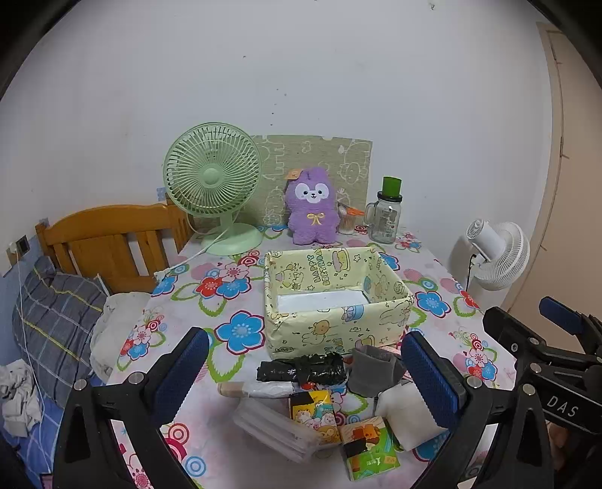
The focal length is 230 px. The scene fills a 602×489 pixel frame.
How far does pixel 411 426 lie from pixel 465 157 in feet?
2.896

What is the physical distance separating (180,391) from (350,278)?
1.241ft

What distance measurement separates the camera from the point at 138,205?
0.630 meters

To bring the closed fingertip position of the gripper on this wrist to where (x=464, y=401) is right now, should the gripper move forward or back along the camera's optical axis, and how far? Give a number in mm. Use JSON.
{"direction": "back", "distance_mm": 76}

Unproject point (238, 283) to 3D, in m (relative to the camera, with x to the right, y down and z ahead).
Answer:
(-0.135, 0.043, 0.469)

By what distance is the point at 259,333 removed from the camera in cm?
35.8

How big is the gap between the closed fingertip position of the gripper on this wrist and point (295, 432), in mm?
152

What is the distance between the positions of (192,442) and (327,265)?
349mm

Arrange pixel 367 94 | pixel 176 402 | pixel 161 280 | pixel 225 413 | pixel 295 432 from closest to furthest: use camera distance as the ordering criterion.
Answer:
pixel 176 402 → pixel 295 432 → pixel 225 413 → pixel 161 280 → pixel 367 94

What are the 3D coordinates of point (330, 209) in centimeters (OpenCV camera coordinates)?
(7.3, -14.5, 61.3)

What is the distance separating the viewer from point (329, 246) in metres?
0.616

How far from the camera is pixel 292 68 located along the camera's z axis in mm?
481

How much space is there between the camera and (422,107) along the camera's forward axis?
0.552 meters

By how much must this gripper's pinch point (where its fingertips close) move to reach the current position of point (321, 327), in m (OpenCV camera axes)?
(0.022, 0.042, 0.137)

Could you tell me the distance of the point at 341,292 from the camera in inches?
17.09

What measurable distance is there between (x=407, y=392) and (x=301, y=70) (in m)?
0.765

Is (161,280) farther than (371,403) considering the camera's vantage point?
Yes

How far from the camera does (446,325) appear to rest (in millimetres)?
363

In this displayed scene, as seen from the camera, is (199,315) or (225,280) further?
(225,280)

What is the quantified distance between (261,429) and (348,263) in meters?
0.303

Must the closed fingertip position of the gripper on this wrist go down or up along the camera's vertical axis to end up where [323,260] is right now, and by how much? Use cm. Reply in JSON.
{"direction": "up", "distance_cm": 4.0}

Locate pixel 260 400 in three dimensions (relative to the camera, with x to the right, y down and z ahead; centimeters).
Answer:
(-5.4, 17.5, 25.3)

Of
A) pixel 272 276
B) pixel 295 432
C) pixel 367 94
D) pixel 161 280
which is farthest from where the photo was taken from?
pixel 367 94

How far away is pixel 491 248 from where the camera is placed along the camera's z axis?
2.075 feet

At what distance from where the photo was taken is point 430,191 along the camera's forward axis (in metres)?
0.710

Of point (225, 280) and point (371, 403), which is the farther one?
point (225, 280)

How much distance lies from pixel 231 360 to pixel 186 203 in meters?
0.348
